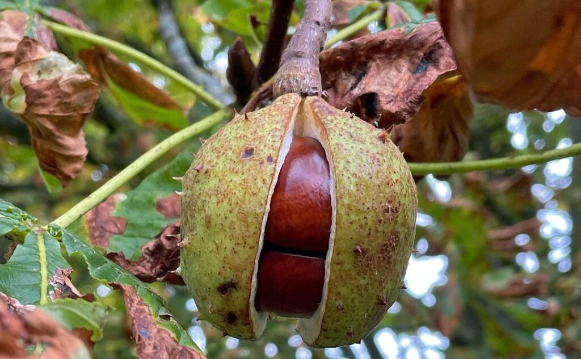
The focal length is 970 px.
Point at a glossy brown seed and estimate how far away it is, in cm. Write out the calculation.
Pixel: (301, 199)
Edge pixels: (297, 248), (308, 137)
Size in pixels = sqrt((308 - 297)^2 + (248 - 137)^2) = 112 px
True size ≈ 2.6 cm
Distance = focal length * true size / size in pixels = 970 * 2.6 / 112 = 22.5 cm
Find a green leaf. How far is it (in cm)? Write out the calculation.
Pixel: (124, 278)
Edge pixels: (51, 227), (198, 349)
Size in pixels = sqrt((198 - 51)^2 + (349 - 227)^2) = 191 px
True size ≈ 4.4 cm
Distance = focal length * true size / size in pixels = 970 * 4.4 / 191 = 22.3 cm
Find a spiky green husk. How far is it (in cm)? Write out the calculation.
Pixel: (363, 226)
Edge pixels: (358, 341), (365, 123)
Size in pixels = sqrt((365 - 358)^2 + (341 - 123)^2) = 218 px
True size ≈ 4.9 cm
Distance = focal length * true size / size in pixels = 970 * 4.9 / 218 = 21.8 cm
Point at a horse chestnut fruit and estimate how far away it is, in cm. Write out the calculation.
Pixel: (297, 222)
Edge pixels: (254, 337), (339, 111)
Size in pixels = sqrt((339 - 254)^2 + (337 - 111)^2) = 241 px
True size ≈ 5.5 cm
Distance = focal length * true size / size in pixels = 970 * 5.5 / 241 = 22.1 cm
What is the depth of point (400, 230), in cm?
22.1
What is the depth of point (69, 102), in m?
0.273
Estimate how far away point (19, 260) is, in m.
0.220
